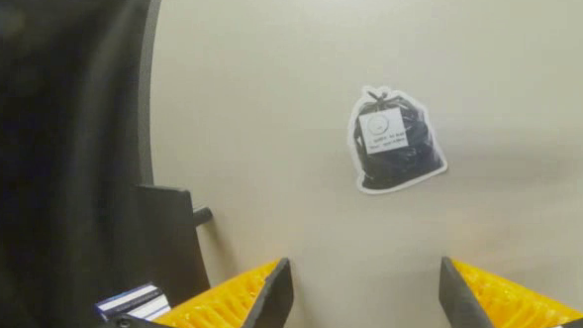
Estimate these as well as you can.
Prompt: In the actual world, the door located at (427, 61) is how far from the point at (527, 58) in cm?
Response: The straight-line distance between the door located at (427, 61) and the point at (527, 58) is 5.1 centimeters.

Prompt: In the actual world, the point at (298, 55) is how far from the point at (449, 32) in cm?
Response: The straight-line distance between the point at (298, 55) and the point at (449, 32) is 7.6 centimeters.

Prompt: In the actual world, the point at (235, 113) is how far from the point at (455, 39) in cm?
Response: The straight-line distance between the point at (235, 113) and the point at (455, 39) is 11.8 centimeters.

Prompt: In the actual world, the point at (297, 95) is how far from the point at (477, 242) in cm?
Response: The straight-line distance between the point at (297, 95) and the point at (477, 242) is 11.9 centimeters.

Prompt: Which of these two is further from the camera: the door located at (427, 61), the point at (235, 113)?
Response: Between the door located at (427, 61) and the point at (235, 113), the greater distance from the camera belongs to the point at (235, 113).

